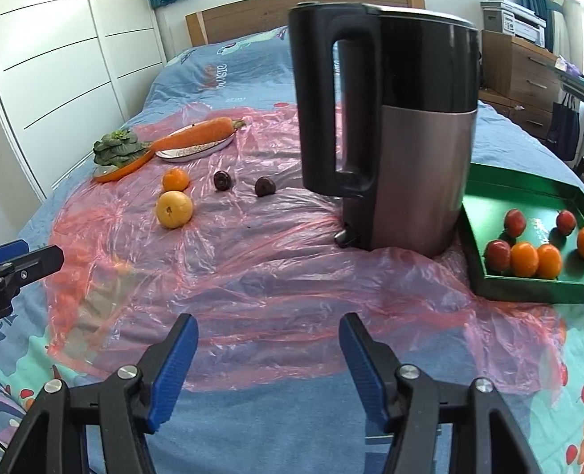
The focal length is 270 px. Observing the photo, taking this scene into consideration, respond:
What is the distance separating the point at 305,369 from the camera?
19.2 centimetres

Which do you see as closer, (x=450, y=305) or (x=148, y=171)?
(x=450, y=305)

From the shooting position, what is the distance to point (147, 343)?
0.700 feet

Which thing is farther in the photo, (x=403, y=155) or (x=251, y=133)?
(x=251, y=133)

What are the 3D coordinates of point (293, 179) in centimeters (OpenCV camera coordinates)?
(0.3, -8.0, 37.8)

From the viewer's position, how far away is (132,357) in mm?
202

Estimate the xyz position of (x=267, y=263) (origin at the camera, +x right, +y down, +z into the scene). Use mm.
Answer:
(-25, 26, 275)

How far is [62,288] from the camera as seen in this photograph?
0.890ft

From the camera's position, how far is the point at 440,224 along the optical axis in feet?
0.795

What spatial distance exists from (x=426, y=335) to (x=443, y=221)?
114 millimetres

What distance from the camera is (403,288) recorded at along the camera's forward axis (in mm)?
224

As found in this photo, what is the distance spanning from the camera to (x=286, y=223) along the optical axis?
0.319 metres

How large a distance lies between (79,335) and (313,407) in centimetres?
26.2

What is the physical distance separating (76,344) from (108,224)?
0.206m

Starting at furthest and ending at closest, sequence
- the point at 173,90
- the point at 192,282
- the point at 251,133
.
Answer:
the point at 173,90
the point at 251,133
the point at 192,282

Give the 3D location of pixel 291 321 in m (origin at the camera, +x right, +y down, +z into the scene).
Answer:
(0.000, 0.072, 0.225)

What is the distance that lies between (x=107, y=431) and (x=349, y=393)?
0.564 ft

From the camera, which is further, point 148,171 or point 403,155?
point 148,171

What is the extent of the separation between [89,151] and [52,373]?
125.2 cm

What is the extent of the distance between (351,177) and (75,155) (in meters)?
1.321

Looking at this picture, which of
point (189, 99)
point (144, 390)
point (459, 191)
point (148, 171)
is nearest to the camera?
point (144, 390)

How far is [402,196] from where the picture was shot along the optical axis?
0.747 feet

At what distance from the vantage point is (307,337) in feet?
0.697
